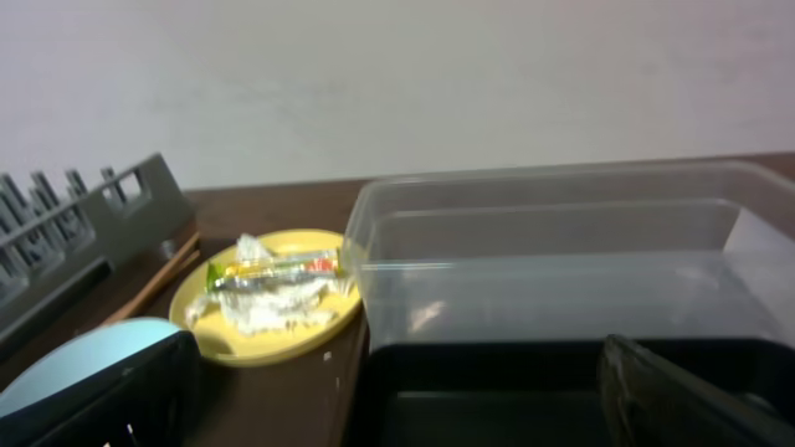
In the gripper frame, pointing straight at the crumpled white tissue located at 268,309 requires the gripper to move down.
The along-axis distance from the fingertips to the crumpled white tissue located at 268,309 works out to 0.220 m.
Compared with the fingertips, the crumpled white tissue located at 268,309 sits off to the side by 0.113 m to the left.
